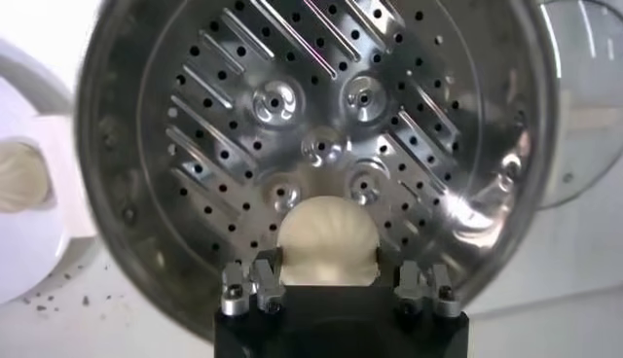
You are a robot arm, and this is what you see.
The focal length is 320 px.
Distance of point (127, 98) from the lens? Approx. 198 mm.
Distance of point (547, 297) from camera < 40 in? Yes.
